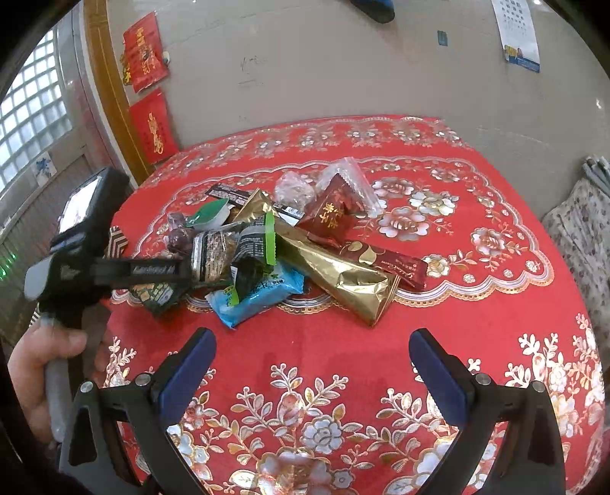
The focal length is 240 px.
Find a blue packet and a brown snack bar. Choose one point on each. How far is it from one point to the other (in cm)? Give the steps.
Blue packet: pixel (282, 282), depth: about 18.8 cm
Brown snack bar: pixel (411, 270), depth: about 19.4 cm
Gap in the image plane: about 11.2 cm
Depth gap = 19.4 - 18.8 = 0.6 cm
Straight-line distance = sqrt(gap in the image plane^2 + depth gap^2) = sqrt(11.2^2 + 0.6^2) = 11.2 cm
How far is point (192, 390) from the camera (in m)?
0.078
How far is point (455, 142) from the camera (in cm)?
38.8
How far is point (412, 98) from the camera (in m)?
0.495
